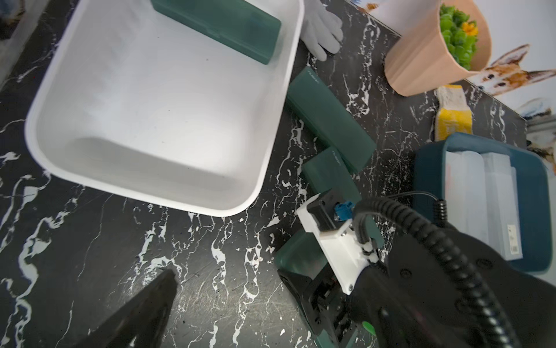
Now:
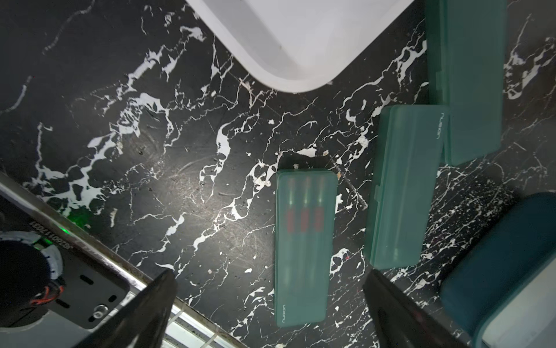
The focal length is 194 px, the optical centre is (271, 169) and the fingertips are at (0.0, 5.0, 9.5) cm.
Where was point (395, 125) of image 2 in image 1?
[312, 172]
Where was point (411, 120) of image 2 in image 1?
[319, 164]
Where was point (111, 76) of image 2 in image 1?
[127, 263]
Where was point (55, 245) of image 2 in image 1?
out of view
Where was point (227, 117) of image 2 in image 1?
[213, 236]
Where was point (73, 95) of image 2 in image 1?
[106, 293]
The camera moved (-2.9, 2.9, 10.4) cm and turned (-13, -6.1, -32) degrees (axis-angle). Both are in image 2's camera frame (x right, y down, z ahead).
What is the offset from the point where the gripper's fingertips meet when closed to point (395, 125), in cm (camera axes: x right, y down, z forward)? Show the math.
Match in image 1: (312, 172)
Lens distortion: small
Without the rotation = (312, 172) rotated by (13, 6.1, 32) degrees = (338, 157)
Shift in x = 338 - 395 = -57 px
Pixels from centre = 338 - 271 = 67 px
Depth = (focal length * move right - pixels from centre * move ahead) / shift = (194 * (-2.9) - 67 * 10.4) / (-57) = (-562.6 - 696.8) / (-57) = -1259.4 / (-57) = 22.1 cm
Right of the camera: about 14.2 cm
Down from the camera: about -4.7 cm
Offset = (right, down, depth) - fingertips = (14.2, -4.7, 22.1) - (0.0, 5.0, 9.5) = (14.2, -9.7, 12.6) cm
Would the fingertips close on that exact spot? no
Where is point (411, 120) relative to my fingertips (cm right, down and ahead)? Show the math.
Match in image 1: (319, 164)
Lens distortion: small
Without the rotation = (319, 164) rotated by (13, 6.1, 32) degrees = (349, 154)
Shift in x = 349 - 411 = -62 px
Pixels from centre = 349 - 271 = 78 px
Depth = (focal length * move right - pixels from centre * move ahead) / shift = (194 * (-2.9) - 78 * 10.4) / (-62) = (-562.6 - 811.2) / (-62) = -1373.8 / (-62) = 22.2 cm
Right of the camera: about 16.1 cm
Down from the camera: about -5.3 cm
Offset = (right, down, depth) - fingertips = (16.1, -5.3, 22.2) - (0.0, 5.0, 9.5) = (16.1, -10.3, 12.7) cm
Would the fingertips close on that exact spot? no
